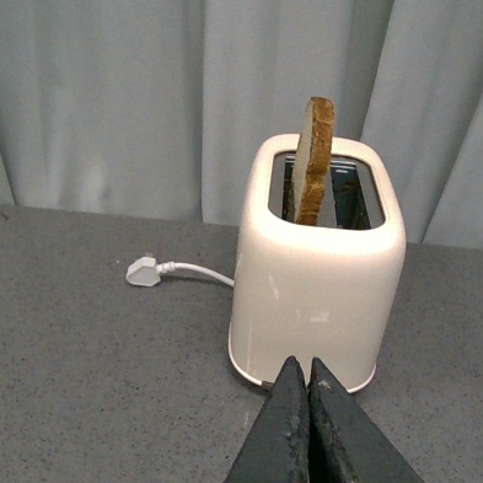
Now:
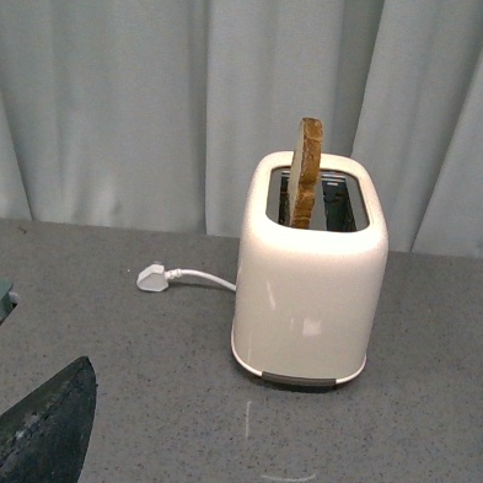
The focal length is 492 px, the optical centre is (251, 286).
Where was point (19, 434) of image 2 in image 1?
on the gripper
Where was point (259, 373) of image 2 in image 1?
[259, 382]
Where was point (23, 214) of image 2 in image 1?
[6, 198]
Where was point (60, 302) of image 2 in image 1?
[43, 298]
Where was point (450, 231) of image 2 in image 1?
[465, 222]
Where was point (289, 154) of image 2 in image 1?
[294, 137]
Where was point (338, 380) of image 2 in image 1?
[346, 390]
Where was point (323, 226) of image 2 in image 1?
[333, 221]
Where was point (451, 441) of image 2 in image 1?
[470, 460]
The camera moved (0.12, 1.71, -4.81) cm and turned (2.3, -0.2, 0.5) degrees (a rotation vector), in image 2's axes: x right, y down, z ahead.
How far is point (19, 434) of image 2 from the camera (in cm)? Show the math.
Match in image 1: it moves with the camera, so can't triangulate
Depth by eye ≈ 7.4 cm
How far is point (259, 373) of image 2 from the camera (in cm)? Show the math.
Match in image 1: (259, 382)
Lens distortion: small
Without the rotation = (259, 382) rotated by (-2.3, 0.2, -0.5) degrees = (262, 403)
Shift in y = 403 - 373 = 30 px
Pixels from centre = 403 - 286 = 117 px
Depth = (focal length * move down - pixels from centre * move ahead) / shift = (492 * 1.71 - 117 * (-4.81)) / 30 = (841.32 - (-562.77)) / 30 = 1404.09 / 30 = 46.8 cm
